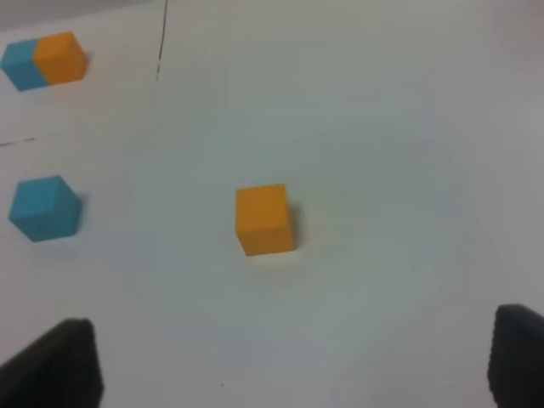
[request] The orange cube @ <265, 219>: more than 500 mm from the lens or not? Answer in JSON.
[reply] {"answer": false}
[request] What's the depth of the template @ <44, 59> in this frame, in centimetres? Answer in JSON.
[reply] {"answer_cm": 48}
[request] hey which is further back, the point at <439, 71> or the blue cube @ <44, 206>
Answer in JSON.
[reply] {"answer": "point at <439, 71>"}
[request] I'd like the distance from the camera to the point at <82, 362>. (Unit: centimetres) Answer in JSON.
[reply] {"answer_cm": 11}
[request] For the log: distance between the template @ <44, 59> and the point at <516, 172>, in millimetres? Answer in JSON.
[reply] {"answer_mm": 416}
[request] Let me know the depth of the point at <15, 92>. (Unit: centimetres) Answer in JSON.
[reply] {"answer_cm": 50}
